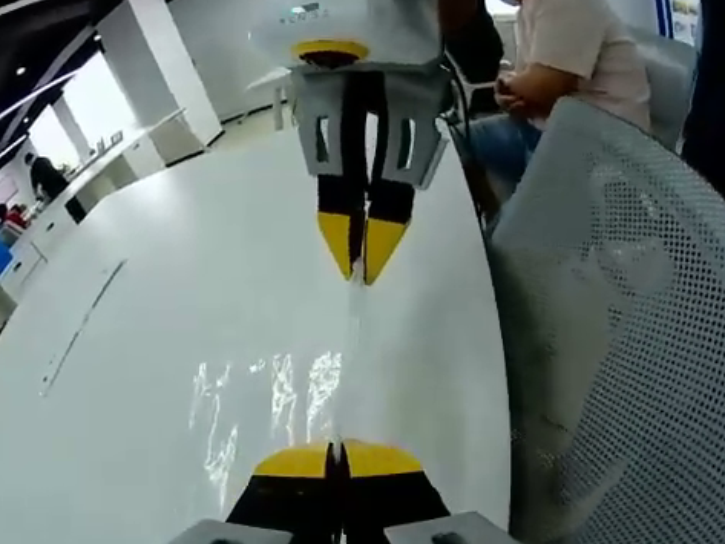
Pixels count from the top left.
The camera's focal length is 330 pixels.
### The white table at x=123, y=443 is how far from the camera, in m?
0.217m

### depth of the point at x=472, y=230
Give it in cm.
32.1cm

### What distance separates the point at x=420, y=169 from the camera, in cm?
16.0cm

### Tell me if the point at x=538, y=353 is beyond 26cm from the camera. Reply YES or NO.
NO

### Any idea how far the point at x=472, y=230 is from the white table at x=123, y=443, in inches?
16.4in

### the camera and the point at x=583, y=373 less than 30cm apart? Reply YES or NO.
YES

